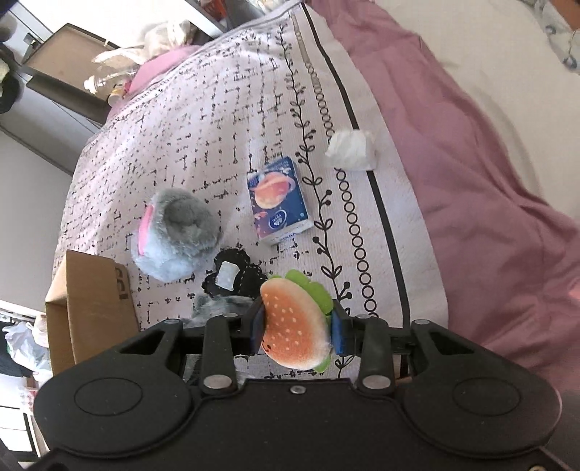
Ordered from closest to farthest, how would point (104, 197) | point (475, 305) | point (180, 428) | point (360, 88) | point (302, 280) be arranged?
point (180, 428) < point (302, 280) < point (475, 305) < point (360, 88) < point (104, 197)

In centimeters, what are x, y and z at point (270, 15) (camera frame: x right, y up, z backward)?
(-5.7, 47.1, -42.2)

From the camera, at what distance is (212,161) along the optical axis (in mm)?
312

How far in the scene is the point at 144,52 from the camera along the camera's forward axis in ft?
1.91

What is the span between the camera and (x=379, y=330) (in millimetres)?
84

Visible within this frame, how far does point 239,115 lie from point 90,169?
1.566 ft

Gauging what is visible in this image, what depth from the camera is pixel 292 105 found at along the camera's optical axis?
0.980 ft

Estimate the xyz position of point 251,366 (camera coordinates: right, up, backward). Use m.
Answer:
(-0.041, -0.112, -0.218)

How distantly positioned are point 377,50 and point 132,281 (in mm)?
441

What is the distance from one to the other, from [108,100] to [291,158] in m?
0.85

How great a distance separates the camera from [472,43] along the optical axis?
249 millimetres

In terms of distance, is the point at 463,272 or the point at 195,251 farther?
the point at 195,251

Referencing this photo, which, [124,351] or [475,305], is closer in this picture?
[124,351]

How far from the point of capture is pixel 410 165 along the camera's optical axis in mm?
221

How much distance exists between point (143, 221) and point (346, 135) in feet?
0.69

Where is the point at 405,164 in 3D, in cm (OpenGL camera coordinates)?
(9.8, 6.8, -22.6)

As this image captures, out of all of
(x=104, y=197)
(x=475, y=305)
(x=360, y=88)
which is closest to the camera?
(x=475, y=305)

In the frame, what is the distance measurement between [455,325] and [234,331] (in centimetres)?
16.4

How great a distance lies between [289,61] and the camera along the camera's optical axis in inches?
13.47

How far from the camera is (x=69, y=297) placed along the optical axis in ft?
0.70

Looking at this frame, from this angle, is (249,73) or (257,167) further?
(249,73)

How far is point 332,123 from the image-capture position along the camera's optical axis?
275mm

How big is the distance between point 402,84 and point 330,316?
0.25m
